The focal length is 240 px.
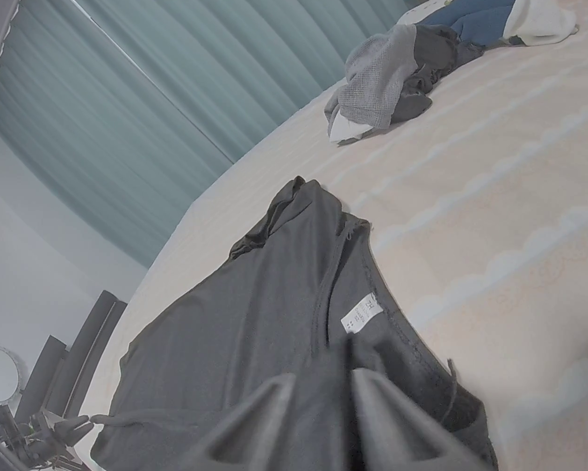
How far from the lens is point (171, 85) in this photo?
1.434 metres

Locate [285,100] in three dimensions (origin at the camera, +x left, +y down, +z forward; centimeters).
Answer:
(6.9, -87.8, 148.8)

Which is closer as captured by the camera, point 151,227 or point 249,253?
point 249,253

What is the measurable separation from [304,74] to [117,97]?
1374 mm

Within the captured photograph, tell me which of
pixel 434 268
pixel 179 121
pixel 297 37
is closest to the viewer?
pixel 434 268

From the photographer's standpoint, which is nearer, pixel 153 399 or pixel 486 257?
pixel 486 257

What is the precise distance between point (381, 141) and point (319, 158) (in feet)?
0.476

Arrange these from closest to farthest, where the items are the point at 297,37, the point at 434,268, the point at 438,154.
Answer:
the point at 434,268
the point at 438,154
the point at 297,37

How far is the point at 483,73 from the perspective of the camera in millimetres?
258

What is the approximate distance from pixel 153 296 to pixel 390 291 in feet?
2.493

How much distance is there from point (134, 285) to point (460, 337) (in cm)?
289.1

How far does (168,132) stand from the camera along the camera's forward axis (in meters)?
1.648

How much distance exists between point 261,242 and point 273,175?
0.280 meters

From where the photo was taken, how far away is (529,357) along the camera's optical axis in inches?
2.90

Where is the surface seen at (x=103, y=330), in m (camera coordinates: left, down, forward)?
(1.712, 0.808, 1.770)

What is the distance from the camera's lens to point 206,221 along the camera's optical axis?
81.2 centimetres

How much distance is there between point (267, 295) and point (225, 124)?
65.00 inches

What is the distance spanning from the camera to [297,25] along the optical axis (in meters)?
1.199

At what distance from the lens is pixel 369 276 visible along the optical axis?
0.177m

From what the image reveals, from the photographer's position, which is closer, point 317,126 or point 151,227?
point 317,126

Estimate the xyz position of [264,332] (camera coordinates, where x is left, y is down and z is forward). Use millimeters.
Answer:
(28, 90, 217)

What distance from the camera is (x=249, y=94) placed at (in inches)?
58.00

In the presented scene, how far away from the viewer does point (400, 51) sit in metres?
0.296
